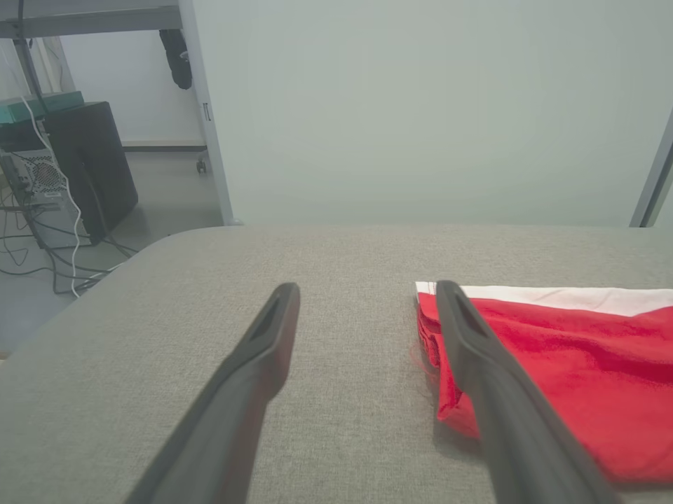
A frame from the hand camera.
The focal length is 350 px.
How far does the camera sit from the garment at <634, 379>? Roughly is fine. 21 centimetres
How far from point <636, 379> is point <228, 89>? Roughly is fine. 70 centimetres
How far into the scene is point <142, 78>, counting from the camera? Roughly is fine. 225 centimetres
Need depth of point <636, 379> from the camera. Roughly is fine. 21 centimetres
